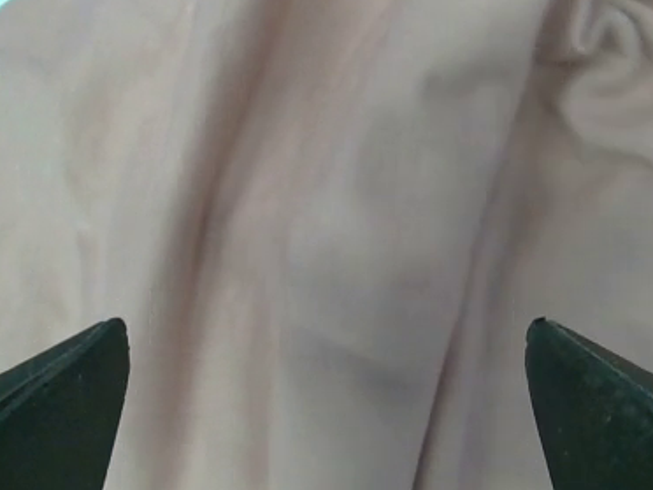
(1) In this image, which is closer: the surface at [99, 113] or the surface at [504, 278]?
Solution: The surface at [504, 278]
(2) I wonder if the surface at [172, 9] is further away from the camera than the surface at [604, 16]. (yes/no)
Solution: Yes
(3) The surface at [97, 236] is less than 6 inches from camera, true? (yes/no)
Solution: No
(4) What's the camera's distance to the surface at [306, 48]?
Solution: 8.9 inches
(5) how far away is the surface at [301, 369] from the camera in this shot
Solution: 9.1 inches
